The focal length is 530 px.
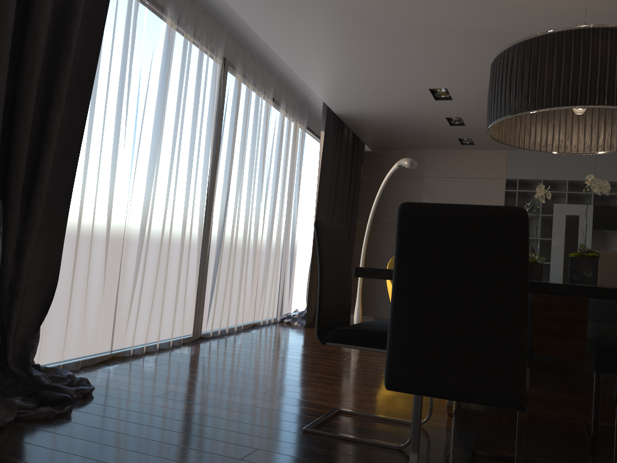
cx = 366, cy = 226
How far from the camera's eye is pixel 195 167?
4.28 m

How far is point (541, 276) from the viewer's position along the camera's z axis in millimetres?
2282

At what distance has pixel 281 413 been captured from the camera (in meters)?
2.63

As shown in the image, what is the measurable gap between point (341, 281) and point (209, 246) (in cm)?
238

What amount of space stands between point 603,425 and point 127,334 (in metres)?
2.97

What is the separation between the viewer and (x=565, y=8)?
134 inches

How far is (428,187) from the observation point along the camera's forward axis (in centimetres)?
766

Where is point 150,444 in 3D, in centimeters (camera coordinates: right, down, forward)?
(-85, 86, 208)

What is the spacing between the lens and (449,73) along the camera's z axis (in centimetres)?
468

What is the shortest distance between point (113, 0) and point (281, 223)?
10.6 ft

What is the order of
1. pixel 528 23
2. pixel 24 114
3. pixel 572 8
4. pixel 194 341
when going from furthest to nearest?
pixel 194 341, pixel 528 23, pixel 572 8, pixel 24 114

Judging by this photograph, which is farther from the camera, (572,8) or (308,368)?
(308,368)

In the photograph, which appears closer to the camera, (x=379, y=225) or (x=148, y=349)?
(x=148, y=349)

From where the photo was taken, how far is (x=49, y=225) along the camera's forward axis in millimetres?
2735

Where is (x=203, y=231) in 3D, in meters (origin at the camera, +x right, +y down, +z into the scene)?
(-1.37, 0.04, 4.47)

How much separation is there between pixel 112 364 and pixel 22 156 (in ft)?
4.99

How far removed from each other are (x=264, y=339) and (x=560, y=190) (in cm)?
472

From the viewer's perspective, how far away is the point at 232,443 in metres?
2.17

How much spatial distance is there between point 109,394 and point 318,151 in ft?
17.1

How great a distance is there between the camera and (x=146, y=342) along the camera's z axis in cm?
375

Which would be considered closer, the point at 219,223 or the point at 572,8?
the point at 572,8

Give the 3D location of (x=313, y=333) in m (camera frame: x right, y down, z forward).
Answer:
(-0.56, 1.13, 5.57)

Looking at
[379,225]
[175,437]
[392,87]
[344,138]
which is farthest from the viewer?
[379,225]
